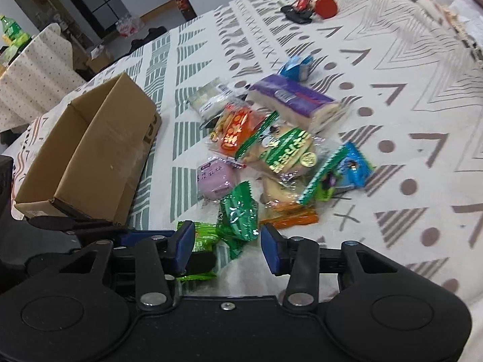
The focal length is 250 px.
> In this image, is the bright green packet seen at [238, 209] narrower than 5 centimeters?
Yes
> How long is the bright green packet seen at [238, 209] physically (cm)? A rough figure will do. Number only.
4
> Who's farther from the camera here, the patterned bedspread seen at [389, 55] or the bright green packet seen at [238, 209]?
patterned bedspread
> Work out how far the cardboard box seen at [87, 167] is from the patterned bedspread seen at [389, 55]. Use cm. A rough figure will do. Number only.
39
